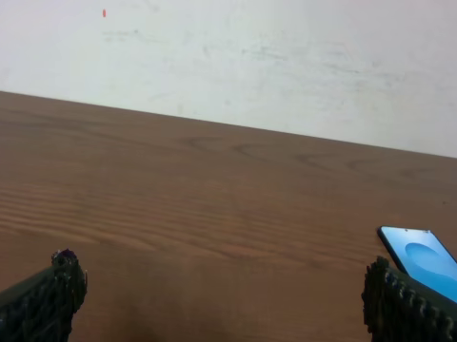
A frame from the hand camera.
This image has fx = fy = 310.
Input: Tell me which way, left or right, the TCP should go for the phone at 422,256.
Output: right
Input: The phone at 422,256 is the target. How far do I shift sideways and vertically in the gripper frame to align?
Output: 232 mm to the right, 177 mm down
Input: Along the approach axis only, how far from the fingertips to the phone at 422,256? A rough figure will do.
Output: 209 mm
